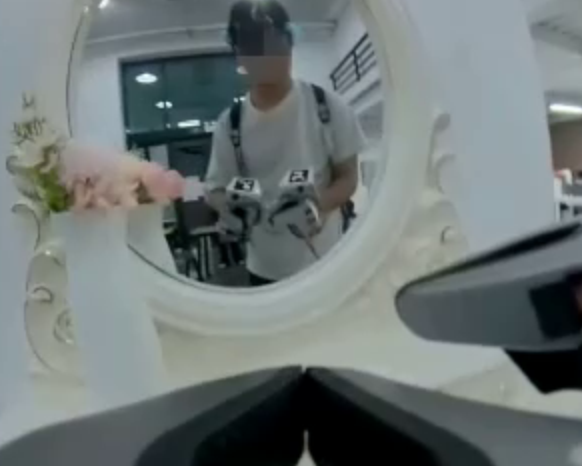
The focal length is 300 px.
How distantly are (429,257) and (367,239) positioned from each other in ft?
0.35

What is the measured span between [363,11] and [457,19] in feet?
0.67

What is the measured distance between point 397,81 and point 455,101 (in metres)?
0.13

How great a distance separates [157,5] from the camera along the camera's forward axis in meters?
0.37

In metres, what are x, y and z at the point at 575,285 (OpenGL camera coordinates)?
(0.086, -0.017, -0.071)

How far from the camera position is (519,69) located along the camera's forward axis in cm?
48.4

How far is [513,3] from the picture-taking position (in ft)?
1.54

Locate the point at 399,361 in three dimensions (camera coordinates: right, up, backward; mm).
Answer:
(140, -169, -367)

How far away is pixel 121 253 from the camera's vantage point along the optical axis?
0.28 m

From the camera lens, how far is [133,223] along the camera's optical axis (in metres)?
0.40

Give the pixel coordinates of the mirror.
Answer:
(231, 87)

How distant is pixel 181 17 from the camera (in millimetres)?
387

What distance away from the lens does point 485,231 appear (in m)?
0.49

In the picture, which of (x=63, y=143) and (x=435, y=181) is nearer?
(x=63, y=143)

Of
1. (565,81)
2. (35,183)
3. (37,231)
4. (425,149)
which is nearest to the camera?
(35,183)

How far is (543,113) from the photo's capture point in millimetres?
514

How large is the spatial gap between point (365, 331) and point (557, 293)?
0.37 meters

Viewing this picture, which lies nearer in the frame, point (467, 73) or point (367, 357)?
point (367, 357)
